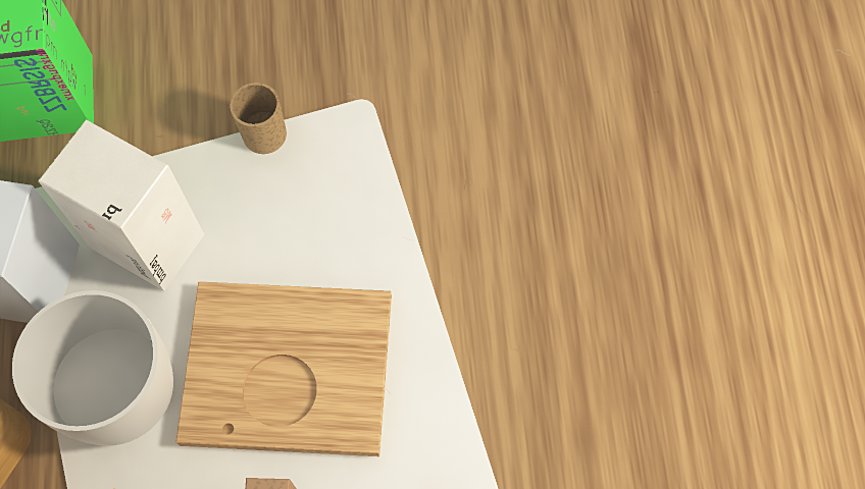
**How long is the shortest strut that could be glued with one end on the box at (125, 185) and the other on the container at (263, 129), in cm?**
Approx. 6.4 cm.

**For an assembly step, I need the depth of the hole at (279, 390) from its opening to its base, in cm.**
Approx. 0.4 cm.

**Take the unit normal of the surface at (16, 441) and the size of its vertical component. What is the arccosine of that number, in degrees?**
Approx. 90°.

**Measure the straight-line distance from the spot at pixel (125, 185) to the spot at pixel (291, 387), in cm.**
Approx. 15.9 cm.

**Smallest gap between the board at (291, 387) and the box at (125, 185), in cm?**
Approx. 1.8 cm.

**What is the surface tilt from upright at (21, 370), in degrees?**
Approx. 1°.

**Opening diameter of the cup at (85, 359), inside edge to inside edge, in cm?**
Approx. 7.8 cm.

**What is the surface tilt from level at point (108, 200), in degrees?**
Approx. 0°.

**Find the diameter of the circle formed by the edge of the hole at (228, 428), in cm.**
Approx. 0.7 cm.

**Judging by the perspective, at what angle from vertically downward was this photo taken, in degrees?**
Approx. 22°.

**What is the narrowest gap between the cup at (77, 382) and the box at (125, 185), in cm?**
Approx. 2.6 cm.

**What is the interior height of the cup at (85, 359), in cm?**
Approx. 5.5 cm.

